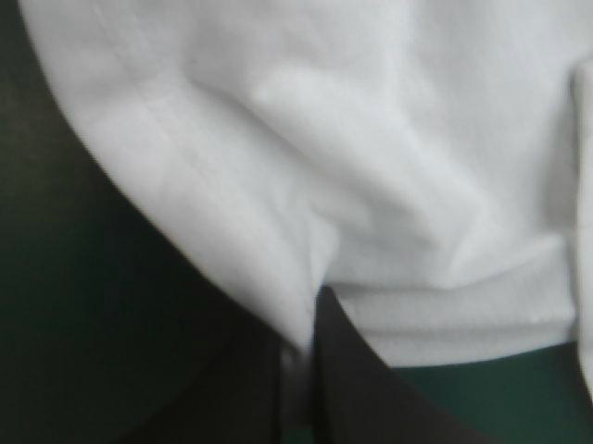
Distance of the spot at (563, 89) from the lens? Reply in plain English.
Close to 116 millimeters.
Give me the direct distance from the spot at (107, 277) to the spot at (376, 80). Reply in plain English.
Roughly 79 millimeters in a straight line.
The spot at (506, 247) — depth? Reply in plain English.
Roughly 122 millimeters from the viewpoint.
